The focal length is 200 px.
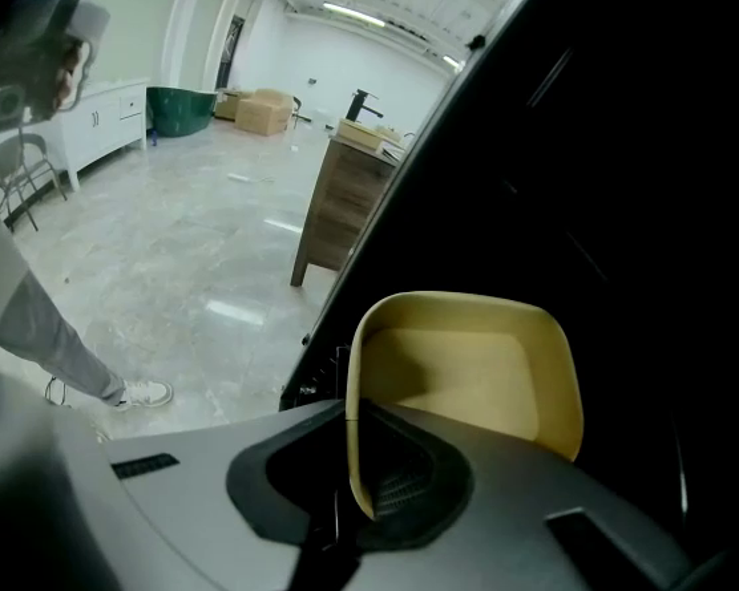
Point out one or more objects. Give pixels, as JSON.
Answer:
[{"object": "black fridge", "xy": [628, 205]}, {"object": "pale yellow container", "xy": [468, 369]}]

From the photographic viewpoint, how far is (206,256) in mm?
912

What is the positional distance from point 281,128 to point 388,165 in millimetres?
3704

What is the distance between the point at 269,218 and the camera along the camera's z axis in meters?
1.329

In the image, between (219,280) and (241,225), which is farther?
(241,225)

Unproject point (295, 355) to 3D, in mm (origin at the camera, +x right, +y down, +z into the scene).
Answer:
(-333, 271, 854)

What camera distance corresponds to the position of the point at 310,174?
210.5cm

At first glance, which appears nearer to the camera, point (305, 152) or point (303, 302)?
point (303, 302)

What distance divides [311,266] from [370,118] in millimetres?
5361

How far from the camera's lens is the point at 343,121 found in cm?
58.4

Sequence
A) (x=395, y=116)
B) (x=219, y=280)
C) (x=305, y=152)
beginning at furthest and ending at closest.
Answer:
(x=395, y=116)
(x=305, y=152)
(x=219, y=280)

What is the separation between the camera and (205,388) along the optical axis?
59.4cm

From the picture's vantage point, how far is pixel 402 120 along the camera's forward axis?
422.2 cm

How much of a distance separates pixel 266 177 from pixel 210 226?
96.5 cm

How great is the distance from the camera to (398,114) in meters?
4.143

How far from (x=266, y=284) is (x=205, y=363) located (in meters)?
0.497

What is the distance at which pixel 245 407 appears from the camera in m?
0.632

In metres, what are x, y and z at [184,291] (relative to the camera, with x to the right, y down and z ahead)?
(-0.888, -0.025, 0.752)
